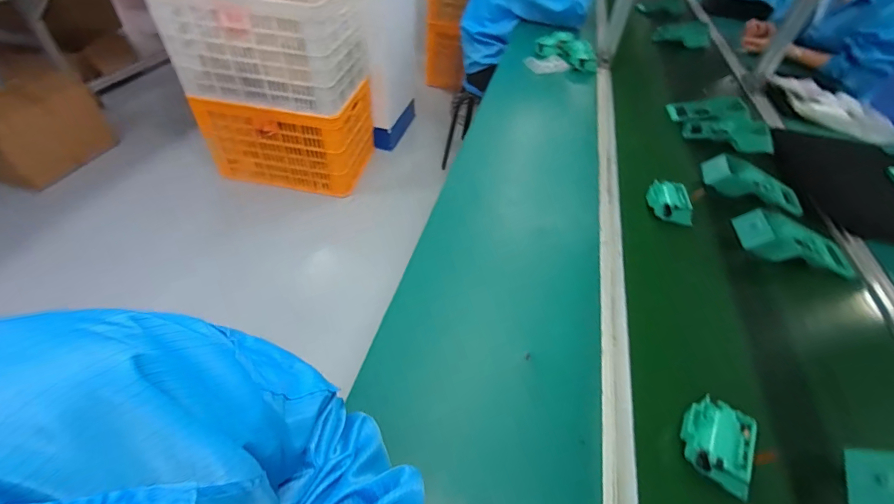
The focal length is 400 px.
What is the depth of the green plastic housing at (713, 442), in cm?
44.0
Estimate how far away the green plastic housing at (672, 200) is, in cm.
73.8
